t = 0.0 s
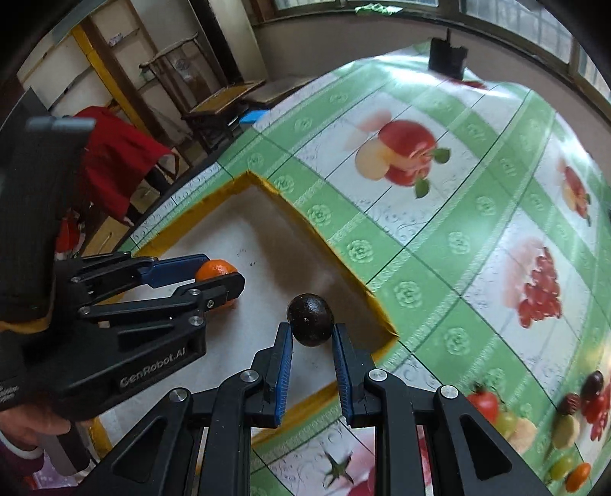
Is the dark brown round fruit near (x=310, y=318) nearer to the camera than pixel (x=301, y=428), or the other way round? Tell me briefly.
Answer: Should be the dark brown round fruit near (x=310, y=318).
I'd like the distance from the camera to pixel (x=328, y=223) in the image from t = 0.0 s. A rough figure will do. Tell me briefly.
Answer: Depth: 8 inches.
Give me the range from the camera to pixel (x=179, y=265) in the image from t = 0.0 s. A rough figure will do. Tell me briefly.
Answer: The camera is 6 inches from pixel (x=179, y=265) in the image from t = 0.0 s.
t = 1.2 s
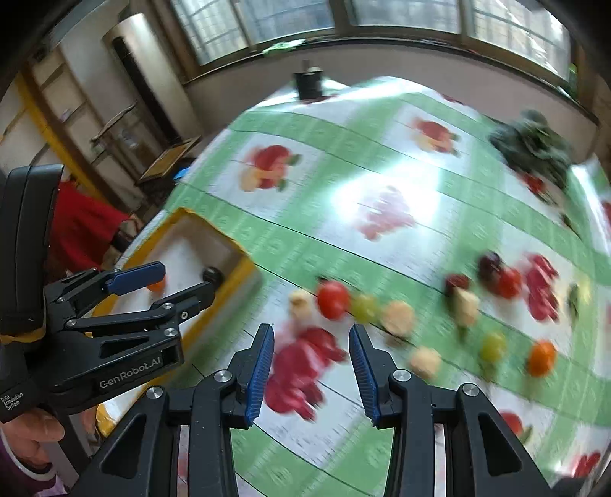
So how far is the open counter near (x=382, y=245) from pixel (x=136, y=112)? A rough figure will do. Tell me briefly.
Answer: Somewhere around 75 inches.
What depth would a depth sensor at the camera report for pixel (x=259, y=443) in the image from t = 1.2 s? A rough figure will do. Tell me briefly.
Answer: About 7 inches from the camera.
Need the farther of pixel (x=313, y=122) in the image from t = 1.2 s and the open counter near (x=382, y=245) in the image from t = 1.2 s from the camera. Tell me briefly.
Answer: It would be pixel (x=313, y=122) in the image from t = 1.2 s.
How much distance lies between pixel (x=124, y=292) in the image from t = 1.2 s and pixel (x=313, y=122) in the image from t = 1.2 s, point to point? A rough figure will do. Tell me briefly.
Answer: Just about 14 inches.
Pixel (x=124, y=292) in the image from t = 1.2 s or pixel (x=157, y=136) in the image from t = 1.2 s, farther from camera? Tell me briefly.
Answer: Probably pixel (x=157, y=136) in the image from t = 1.2 s.
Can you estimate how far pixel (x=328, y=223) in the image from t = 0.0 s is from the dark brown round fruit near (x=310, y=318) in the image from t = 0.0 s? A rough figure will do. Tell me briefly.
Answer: Straight line: 4 inches.
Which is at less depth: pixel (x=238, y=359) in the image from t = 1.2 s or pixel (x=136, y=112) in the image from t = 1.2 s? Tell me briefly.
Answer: That's pixel (x=238, y=359) in the image from t = 1.2 s.
